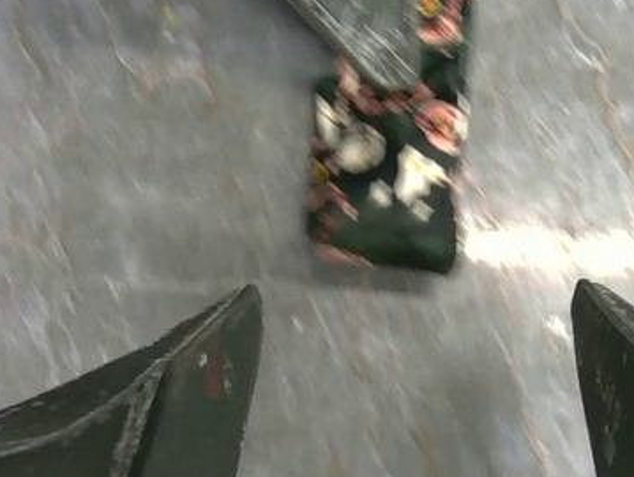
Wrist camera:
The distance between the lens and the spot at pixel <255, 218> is 20.5 cm.
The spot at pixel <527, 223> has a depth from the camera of 19.8 cm.
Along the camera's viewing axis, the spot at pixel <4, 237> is 20.9 cm out.
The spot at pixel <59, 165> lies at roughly 21.2 cm from the camera.
